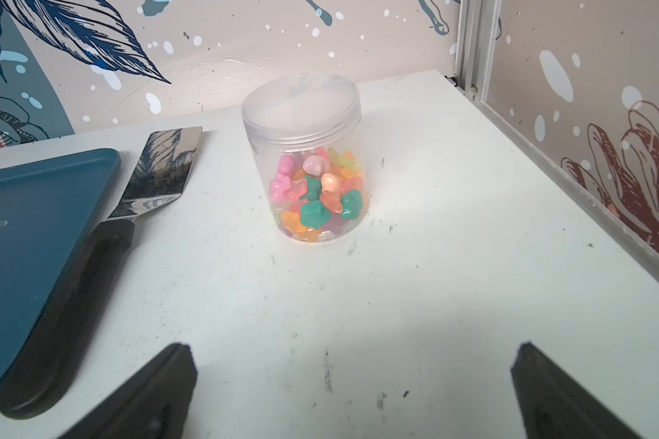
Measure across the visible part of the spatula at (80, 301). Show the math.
Actual size: about 28.6 cm
Edge pixels: (13, 418), (181, 128)
Apparent size = sqrt((181 - 13)^2 + (418 - 128)^2) = 335 px
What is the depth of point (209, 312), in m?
0.227
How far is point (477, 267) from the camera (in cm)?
23.5
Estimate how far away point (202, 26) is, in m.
0.433
